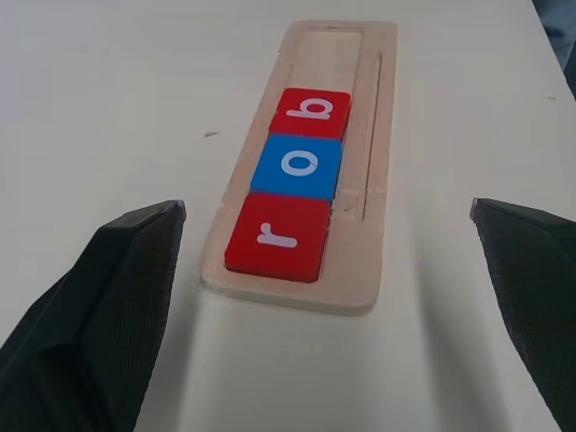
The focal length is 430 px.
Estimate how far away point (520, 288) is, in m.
0.083
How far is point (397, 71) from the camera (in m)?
0.209
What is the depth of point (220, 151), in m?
0.177
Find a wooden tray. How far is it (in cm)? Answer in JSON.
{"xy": [332, 55], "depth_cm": 21.6}
